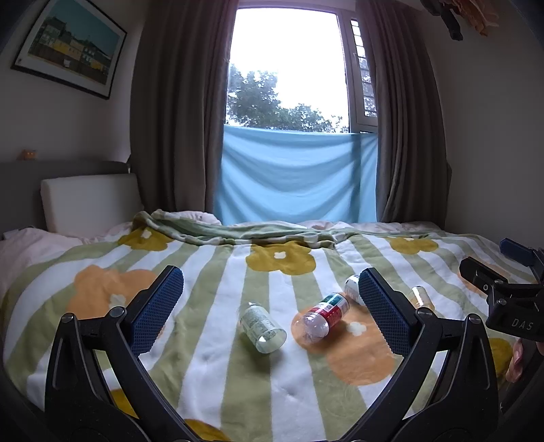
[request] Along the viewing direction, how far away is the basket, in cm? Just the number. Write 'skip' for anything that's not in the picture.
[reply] skip
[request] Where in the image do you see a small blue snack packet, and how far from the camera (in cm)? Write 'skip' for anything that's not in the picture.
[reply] skip
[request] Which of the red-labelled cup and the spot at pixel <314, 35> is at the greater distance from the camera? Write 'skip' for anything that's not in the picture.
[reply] spot at pixel <314, 35>
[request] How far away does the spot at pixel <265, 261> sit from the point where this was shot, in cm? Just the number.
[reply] 69.6
